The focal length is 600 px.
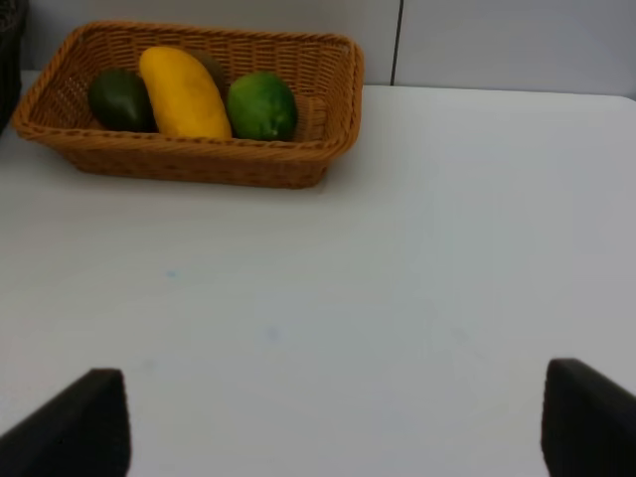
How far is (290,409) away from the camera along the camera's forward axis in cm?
39.4

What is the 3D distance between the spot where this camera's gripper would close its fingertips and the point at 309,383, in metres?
0.30

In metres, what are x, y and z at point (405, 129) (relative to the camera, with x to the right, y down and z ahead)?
(0.091, -0.114, 0.608)

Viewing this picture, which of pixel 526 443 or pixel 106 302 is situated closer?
pixel 526 443

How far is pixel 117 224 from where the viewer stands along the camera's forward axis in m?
0.51

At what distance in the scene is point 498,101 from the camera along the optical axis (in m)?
0.64

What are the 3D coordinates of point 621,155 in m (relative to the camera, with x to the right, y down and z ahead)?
(0.294, -0.084, 0.582)

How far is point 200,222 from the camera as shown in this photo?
514 millimetres

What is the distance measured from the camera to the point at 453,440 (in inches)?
15.01

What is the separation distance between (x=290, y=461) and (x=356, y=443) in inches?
1.67

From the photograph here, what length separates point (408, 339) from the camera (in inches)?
17.08

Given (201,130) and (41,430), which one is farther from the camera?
(201,130)

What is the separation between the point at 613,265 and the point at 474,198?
0.12 metres

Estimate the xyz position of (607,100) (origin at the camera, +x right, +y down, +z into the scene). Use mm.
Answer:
(311, -151, 646)

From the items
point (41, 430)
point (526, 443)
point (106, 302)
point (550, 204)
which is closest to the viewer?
point (41, 430)

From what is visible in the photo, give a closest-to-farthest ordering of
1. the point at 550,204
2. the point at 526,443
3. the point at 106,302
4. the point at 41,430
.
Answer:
1. the point at 41,430
2. the point at 526,443
3. the point at 106,302
4. the point at 550,204

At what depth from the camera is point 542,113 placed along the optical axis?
628mm

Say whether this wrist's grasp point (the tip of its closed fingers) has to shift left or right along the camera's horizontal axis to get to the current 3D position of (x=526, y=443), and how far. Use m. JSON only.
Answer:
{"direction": "right", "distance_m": 0.128}

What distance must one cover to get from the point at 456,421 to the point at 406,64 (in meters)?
0.40

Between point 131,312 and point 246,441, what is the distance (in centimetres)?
13.7

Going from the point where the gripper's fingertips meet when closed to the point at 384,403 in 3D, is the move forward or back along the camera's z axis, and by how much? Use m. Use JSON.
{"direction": "forward", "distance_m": 0.278}

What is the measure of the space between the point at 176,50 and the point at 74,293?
23.8 cm

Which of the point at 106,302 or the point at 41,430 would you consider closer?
the point at 41,430

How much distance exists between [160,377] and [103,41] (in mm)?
360

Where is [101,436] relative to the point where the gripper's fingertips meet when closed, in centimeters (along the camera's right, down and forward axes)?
(-4.6, 0.7, -0.3)

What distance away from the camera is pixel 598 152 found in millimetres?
584

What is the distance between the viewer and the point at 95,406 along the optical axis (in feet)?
0.36
